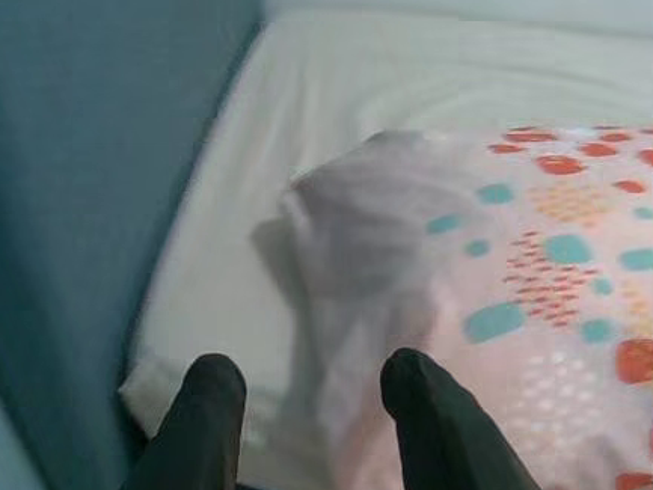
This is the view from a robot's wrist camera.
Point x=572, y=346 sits 0.398m from the camera.
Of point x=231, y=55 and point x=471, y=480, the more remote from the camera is point x=231, y=55.
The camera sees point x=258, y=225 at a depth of 0.693m.
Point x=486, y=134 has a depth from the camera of 0.562m.
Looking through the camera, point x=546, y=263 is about 0.428m away.
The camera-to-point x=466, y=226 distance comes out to 0.464m.
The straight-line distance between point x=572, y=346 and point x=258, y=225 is 0.384m.
